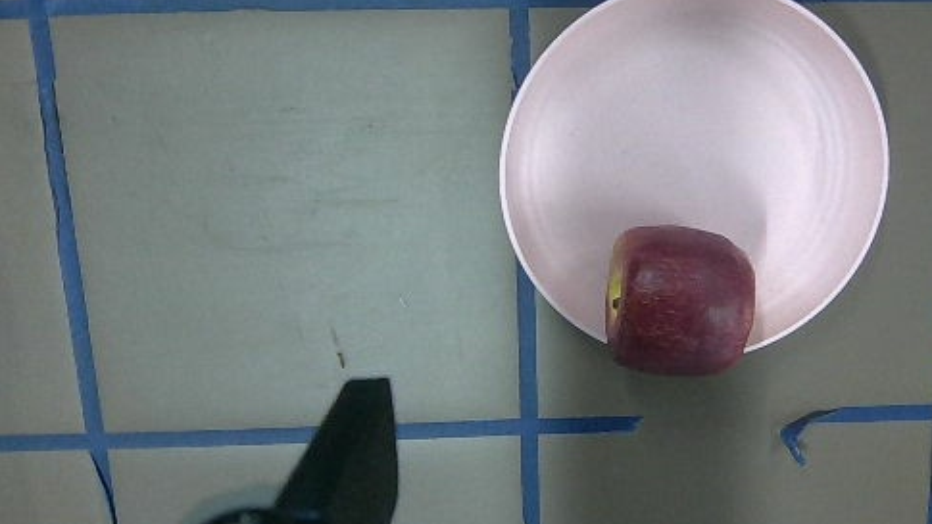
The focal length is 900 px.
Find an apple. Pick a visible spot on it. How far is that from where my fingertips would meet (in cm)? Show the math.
Where the fingertips would meet: pixel (662, 398), depth ~ 15.9 cm
Apple: pixel (679, 313), depth ~ 41.2 cm
Ahead = object depth - fingertip depth = 41.2 - 15.9 = 25.3 cm
Right of the fingertips ~ 2.6 cm
Down from the fingertips ~ 2.2 cm
Distance = sqrt(ahead**2 + right**2 + down**2) = sqrt(25.3**2 + 2.6**2 + 2.2**2) = 25.5 cm
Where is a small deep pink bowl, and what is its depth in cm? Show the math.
Location: (700, 102)
Edge pixels: (503, 149), (886, 174)
Size in the image = sqrt((886 - 503)**2 + (174 - 149)**2) = 384 px
True size ~ 19.7 cm
Depth = focal length * true size / size in the image = 900 * 19.7 / 384 = 46.2 cm
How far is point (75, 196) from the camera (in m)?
0.470
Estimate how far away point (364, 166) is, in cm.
47.4
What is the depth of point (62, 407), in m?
0.495
